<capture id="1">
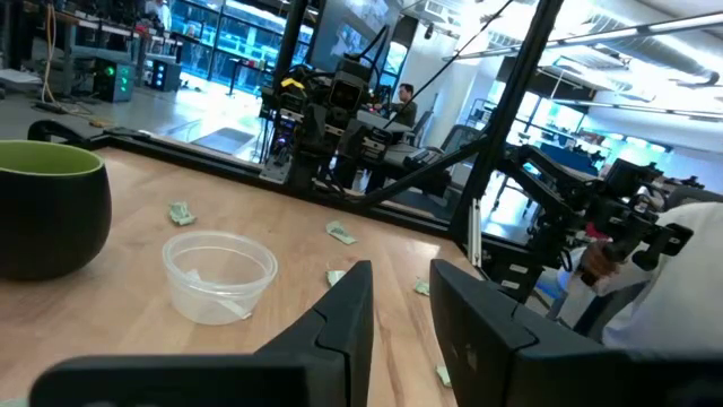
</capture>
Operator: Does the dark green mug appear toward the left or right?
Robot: left
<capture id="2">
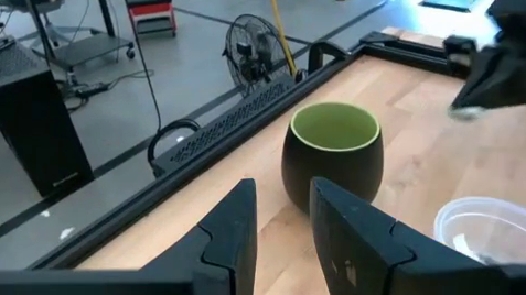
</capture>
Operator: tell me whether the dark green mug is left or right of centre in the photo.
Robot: right
